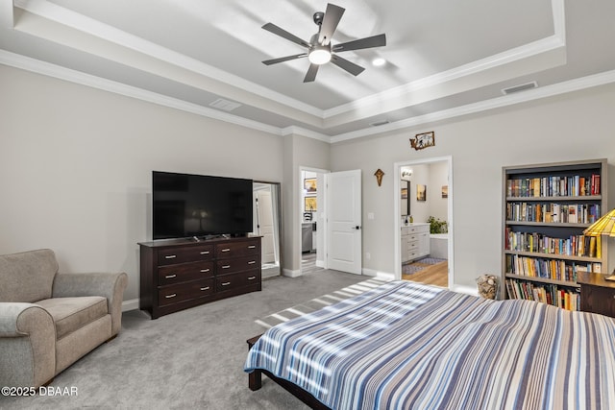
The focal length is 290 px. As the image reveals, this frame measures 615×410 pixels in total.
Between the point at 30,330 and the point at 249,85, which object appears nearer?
the point at 30,330

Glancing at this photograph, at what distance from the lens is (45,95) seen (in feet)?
10.2

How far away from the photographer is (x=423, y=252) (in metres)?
7.14

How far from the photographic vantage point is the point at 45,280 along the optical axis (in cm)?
273

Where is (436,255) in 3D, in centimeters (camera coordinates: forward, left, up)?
(740, -326, -129)

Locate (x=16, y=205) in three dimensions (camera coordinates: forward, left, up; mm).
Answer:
(2934, 2909, 0)

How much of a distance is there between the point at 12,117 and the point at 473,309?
177 inches

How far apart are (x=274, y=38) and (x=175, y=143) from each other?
2039 millimetres

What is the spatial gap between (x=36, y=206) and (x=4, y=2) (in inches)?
72.2

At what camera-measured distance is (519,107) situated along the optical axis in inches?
154

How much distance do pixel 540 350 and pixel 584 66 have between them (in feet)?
10.7

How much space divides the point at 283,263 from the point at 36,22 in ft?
14.7

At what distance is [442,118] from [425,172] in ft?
13.3

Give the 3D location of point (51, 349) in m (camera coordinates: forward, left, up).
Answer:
(2.08, 1.82, -1.02)

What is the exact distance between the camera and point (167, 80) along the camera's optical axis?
341 cm

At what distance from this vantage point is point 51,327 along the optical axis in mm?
2098

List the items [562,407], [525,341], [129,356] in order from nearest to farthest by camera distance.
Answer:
[562,407] → [525,341] → [129,356]

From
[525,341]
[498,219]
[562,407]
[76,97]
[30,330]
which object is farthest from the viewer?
[498,219]

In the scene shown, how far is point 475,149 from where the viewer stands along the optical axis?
4.31 meters

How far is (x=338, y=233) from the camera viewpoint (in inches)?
236

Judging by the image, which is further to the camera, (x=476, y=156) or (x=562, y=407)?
(x=476, y=156)

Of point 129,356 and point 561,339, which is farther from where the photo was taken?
point 129,356

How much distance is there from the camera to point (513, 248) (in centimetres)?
368
